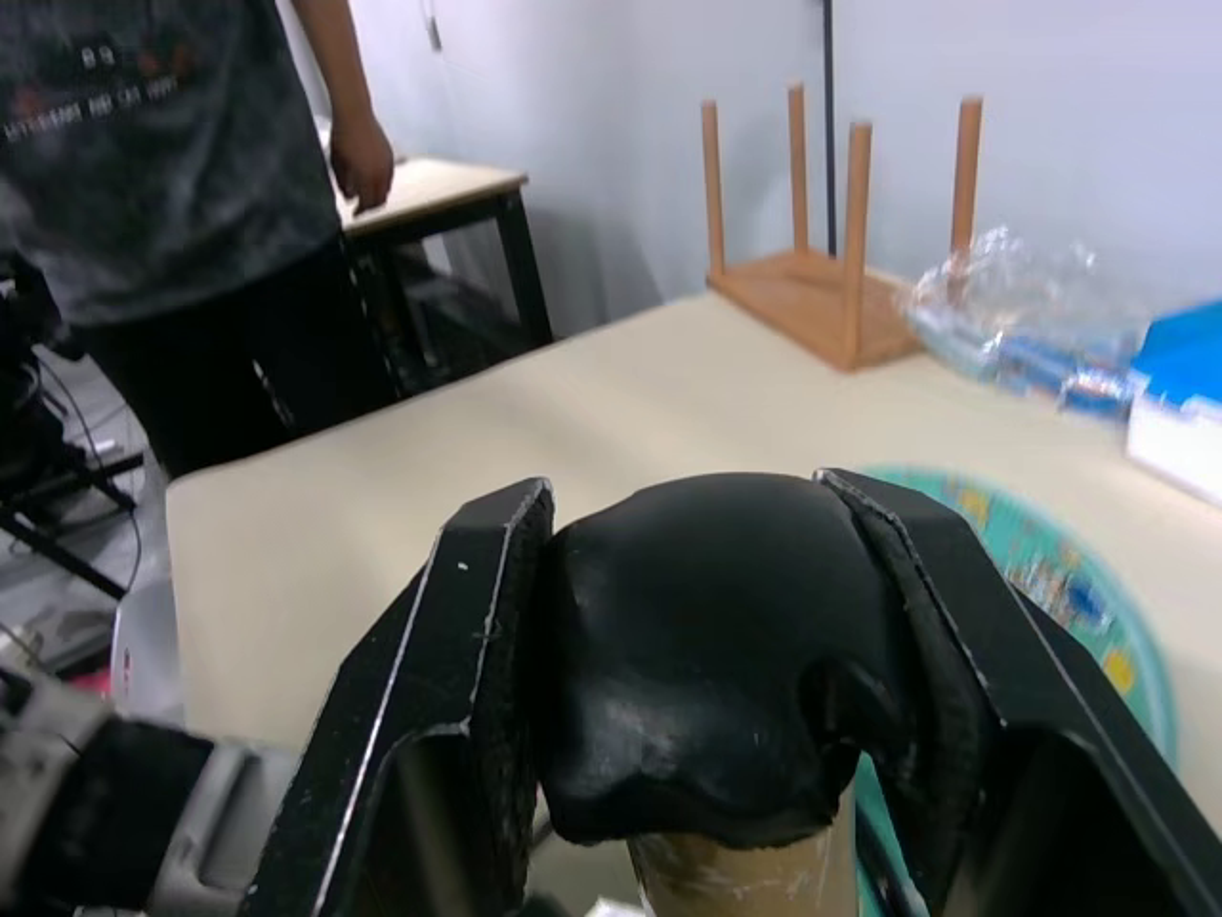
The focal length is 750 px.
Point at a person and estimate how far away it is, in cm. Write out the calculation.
Pixel: (193, 213)
Edges: (26, 259), (325, 172)
Size in the image = sqrt((325 - 26)^2 + (259 - 172)^2) = 311 px
Actual size: about 34.1 cm
Distance = focal length * actual size / size in the image = 750 * 34.1 / 311 = 82.2 cm
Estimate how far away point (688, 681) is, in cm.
6.4
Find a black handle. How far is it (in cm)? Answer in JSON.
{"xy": [697, 660], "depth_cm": 6.5}
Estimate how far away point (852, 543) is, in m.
0.07
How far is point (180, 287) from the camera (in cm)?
85.6
